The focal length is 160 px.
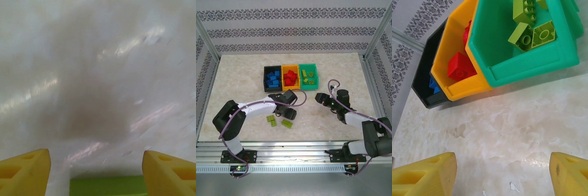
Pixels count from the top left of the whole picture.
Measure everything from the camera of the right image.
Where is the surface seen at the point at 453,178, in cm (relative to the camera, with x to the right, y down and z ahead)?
(-2.0, 4.5, 9.0)

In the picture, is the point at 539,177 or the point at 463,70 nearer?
the point at 539,177

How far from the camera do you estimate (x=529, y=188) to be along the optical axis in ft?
0.556

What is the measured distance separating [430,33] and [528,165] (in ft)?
2.443

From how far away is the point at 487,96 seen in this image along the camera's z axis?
0.933ft

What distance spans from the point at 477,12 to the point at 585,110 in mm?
190

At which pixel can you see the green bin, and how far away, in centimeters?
[535,61], 17.2 centimeters

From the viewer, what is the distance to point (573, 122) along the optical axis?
0.512ft

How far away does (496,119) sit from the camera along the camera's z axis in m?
0.247

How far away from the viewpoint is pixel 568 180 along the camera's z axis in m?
0.066

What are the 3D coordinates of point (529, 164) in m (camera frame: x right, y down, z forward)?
(0.045, 0.076, 0.178)

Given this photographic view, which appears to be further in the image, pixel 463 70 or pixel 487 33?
pixel 463 70

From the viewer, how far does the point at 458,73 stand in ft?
0.952

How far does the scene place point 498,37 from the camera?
9.53 inches

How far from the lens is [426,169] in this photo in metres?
0.072

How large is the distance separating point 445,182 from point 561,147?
12.3cm

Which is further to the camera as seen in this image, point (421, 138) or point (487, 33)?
point (421, 138)

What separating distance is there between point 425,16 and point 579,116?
2.280 ft
